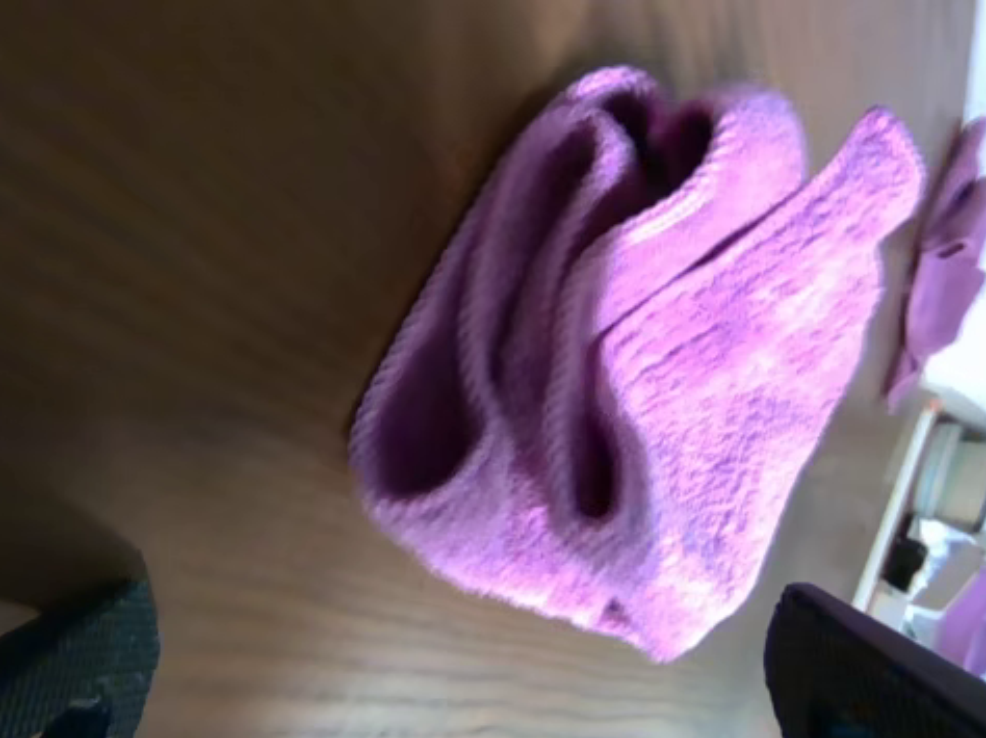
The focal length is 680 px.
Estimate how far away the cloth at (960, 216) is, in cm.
58.5
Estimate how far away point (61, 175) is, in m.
0.075
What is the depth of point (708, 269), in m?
0.137
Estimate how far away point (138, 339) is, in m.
0.087
